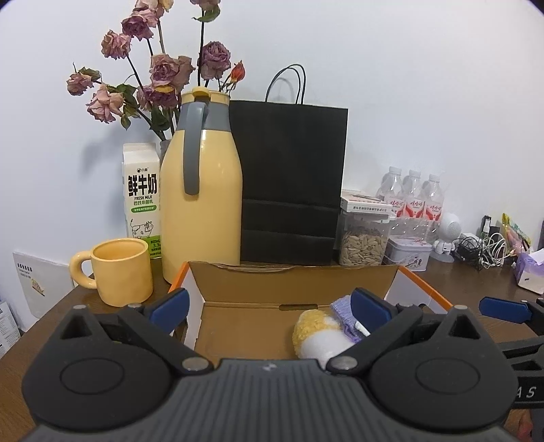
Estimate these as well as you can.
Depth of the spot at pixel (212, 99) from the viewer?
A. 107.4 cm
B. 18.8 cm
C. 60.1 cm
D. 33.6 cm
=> D.
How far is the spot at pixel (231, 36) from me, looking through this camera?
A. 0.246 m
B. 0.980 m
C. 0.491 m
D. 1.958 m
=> C.
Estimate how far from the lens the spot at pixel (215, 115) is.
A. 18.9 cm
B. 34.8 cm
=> B.
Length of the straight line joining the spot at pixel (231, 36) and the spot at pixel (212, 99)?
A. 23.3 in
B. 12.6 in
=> B.
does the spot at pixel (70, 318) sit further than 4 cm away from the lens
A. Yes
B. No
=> A.
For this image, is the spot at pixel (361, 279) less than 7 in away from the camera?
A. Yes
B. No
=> B.
